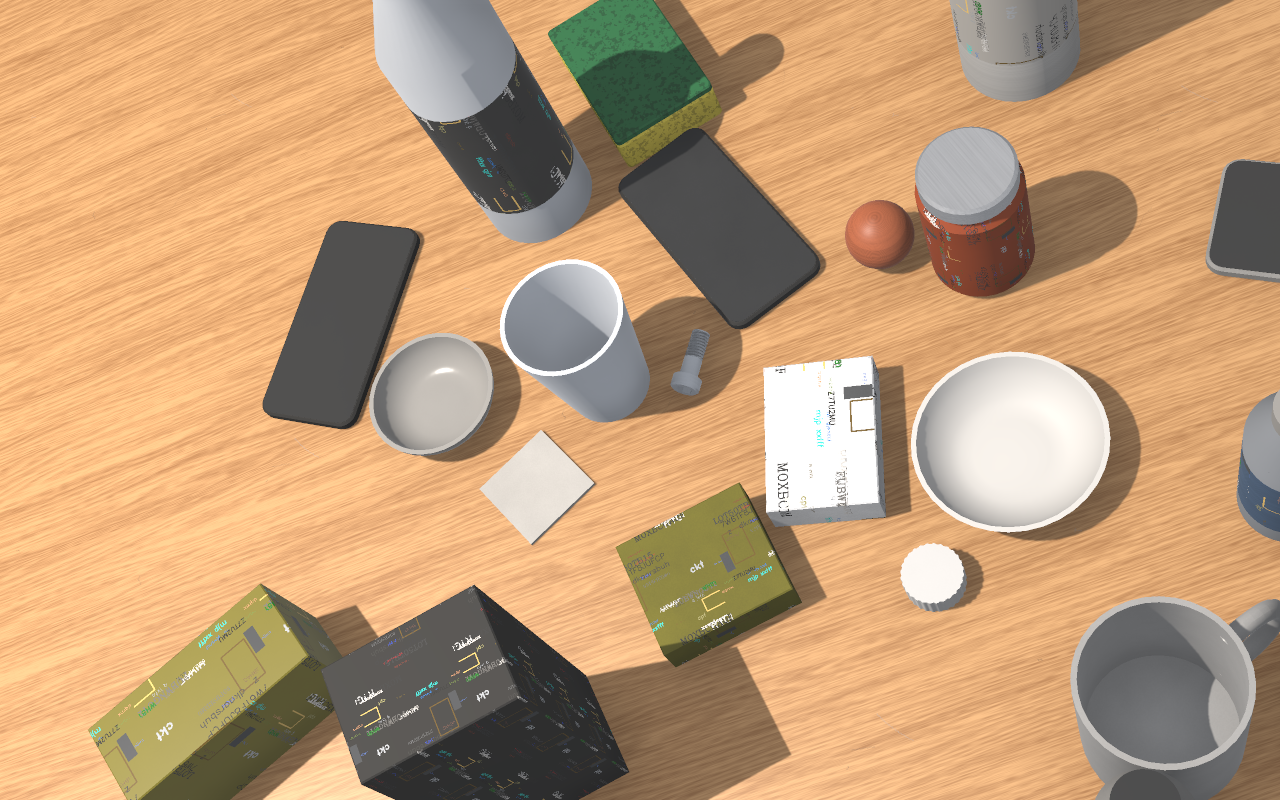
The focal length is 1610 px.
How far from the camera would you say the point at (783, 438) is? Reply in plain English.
It's about 95.6 centimeters away.
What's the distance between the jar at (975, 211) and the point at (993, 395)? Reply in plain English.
The distance is about 11.7 centimeters.
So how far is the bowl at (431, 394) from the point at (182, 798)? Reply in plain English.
Around 29.6 centimeters.
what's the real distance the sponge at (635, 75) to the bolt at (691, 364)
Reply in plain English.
roughly 21.5 centimeters
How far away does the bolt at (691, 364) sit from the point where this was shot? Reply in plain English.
I'd estimate 100.8 centimeters.
